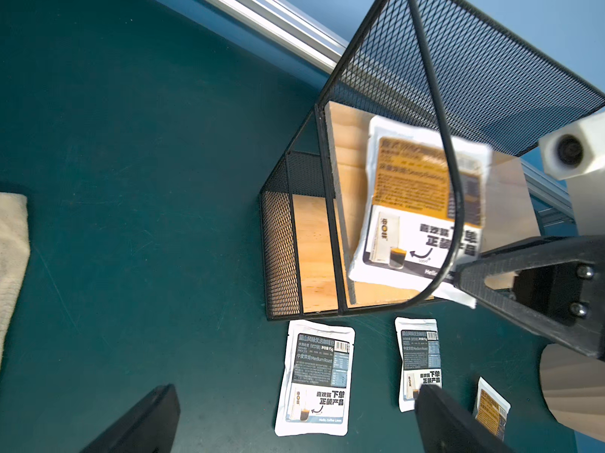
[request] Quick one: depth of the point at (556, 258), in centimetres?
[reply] About 14.8 cm
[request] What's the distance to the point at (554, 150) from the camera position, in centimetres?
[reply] About 16.8 cm
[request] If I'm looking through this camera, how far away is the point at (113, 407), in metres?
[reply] About 0.224 m
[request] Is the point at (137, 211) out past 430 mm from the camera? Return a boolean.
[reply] False
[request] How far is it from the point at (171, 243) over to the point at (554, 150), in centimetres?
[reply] About 33.1 cm
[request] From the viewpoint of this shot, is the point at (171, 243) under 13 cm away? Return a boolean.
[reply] False
